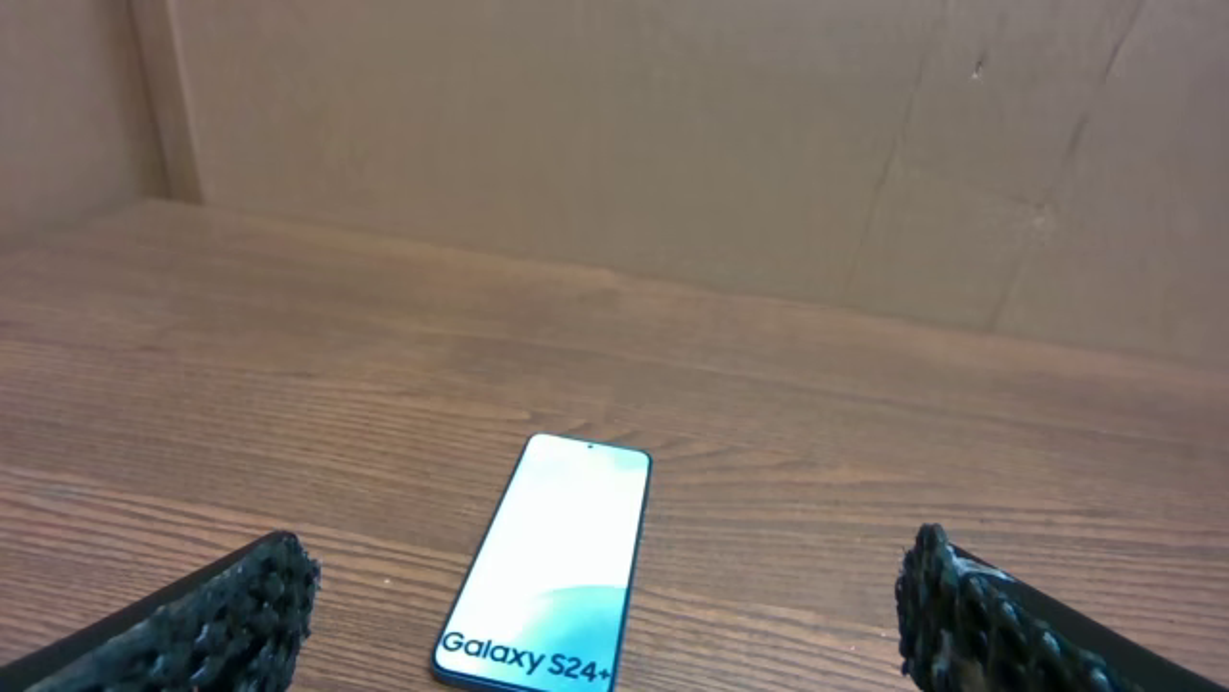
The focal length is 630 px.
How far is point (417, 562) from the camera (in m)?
0.296
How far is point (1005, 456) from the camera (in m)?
0.427
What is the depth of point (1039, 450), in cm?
43.9
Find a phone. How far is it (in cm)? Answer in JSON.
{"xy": [530, 635], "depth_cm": 26.0}
